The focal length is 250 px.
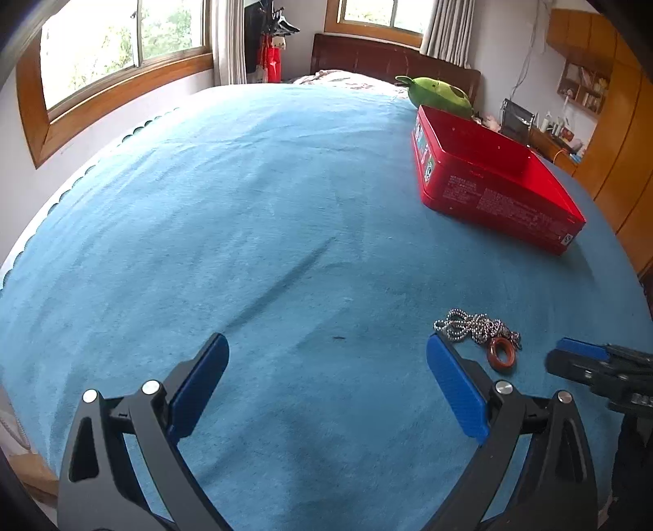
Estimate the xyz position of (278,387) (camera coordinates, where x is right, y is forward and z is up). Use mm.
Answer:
(-30, 140, -72)

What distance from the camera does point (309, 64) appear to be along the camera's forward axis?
2.069 meters

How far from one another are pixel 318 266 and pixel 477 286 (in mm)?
146

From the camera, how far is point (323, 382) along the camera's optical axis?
14.5 cm

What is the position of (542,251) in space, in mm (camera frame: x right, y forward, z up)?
(294, 248, 24)

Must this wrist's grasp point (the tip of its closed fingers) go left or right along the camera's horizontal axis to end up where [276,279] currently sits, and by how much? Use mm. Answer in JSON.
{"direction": "left", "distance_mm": 38}

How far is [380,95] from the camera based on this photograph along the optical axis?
60.7 centimetres

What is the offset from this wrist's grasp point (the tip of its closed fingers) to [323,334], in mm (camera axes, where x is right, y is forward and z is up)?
(-2, 34, -9)

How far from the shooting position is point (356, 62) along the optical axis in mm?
1992

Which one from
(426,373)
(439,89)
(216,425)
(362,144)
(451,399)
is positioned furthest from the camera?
(439,89)

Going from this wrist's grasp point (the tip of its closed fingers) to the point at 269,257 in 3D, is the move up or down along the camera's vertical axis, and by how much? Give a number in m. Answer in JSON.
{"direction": "up", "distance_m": 0.044}

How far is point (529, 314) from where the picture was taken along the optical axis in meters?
0.186

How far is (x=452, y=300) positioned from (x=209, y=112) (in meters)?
0.572

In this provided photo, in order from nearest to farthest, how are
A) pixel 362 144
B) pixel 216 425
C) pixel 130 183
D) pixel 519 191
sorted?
pixel 216 425 < pixel 519 191 < pixel 130 183 < pixel 362 144

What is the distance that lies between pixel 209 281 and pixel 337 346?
0.108 metres

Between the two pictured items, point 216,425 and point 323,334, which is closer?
point 216,425

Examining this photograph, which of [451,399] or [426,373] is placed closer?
[451,399]

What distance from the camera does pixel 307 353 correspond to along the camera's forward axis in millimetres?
156

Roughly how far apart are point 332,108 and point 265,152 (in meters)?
0.257

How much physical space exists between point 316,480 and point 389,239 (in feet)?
0.656

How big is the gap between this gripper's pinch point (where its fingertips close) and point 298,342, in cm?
3.7

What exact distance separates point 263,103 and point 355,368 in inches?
22.55

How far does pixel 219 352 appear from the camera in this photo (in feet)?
0.337

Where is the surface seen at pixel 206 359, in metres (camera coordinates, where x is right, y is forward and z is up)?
(-0.049, 0.089, -0.037)

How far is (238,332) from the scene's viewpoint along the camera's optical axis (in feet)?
0.521

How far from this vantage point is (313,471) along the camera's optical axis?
0.358 ft
